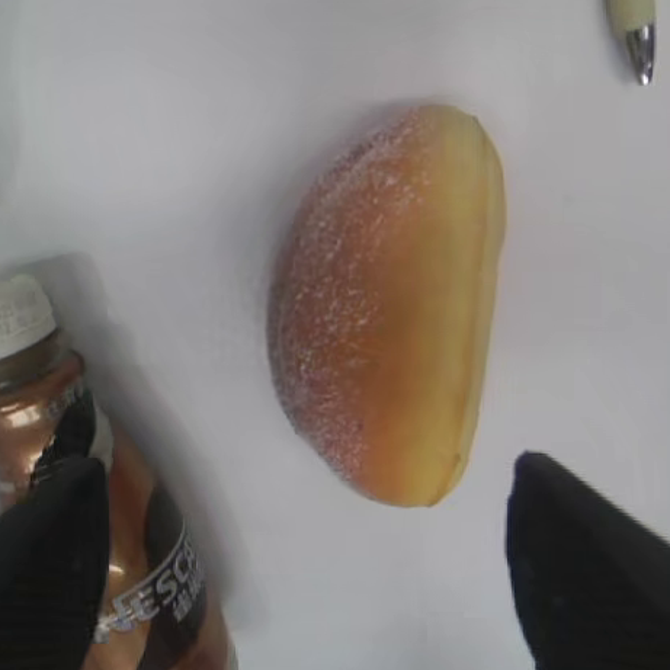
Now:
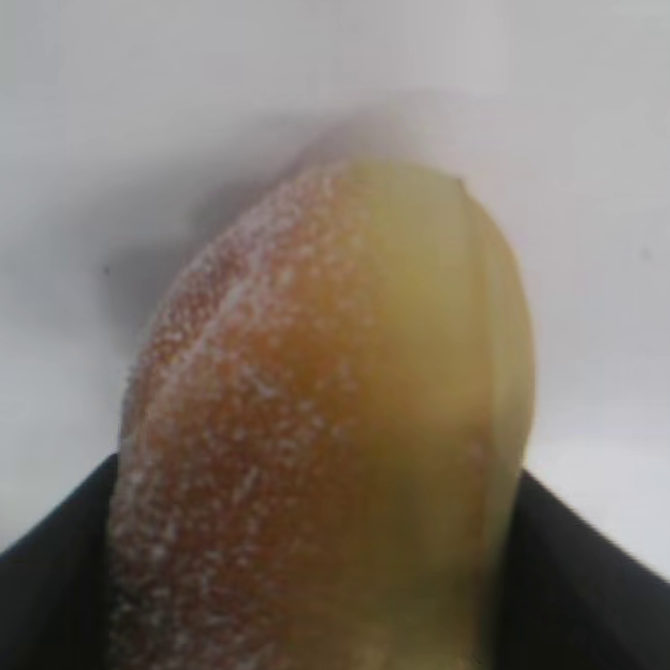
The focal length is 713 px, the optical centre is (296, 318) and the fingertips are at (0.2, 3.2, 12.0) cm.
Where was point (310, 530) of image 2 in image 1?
[404, 245]
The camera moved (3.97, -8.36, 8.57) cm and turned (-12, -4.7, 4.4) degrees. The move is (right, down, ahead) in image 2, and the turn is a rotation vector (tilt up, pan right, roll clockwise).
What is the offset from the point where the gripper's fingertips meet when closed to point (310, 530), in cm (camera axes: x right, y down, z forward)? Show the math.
Same point in image 1: (404, 245)
Lens distortion: small
With the camera's turn undone = (404, 245) rotated by (12, 4.7, -4.4) degrees = (459, 75)
Disparity in y = 75 - 530 = -455 px
Pixels from centre = 75 - 318 = -243 px
Depth = (focal length * move down - pixels from centre * move ahead) / disparity = (713 * (-8.36) - (-243) * 8.57) / (-455) = (-5960.68 - (-2082.51)) / (-455) = -3878.17 / (-455) = 8.5 cm
Right of the camera = (x - centre x) * depth / focal length = (310 - 296) * 8.5 / 713 = 0.2 cm
Down from the camera = (y - centre y) * depth / focal length = (530 - 318) * 8.5 / 713 = 2.5 cm
Offset = (right, down, depth) - fingertips = (0.2, 2.5, 8.5) - (0.2, 3.2, 12.0) = (0.0, -0.7, -3.5) cm
Between the fingers? no
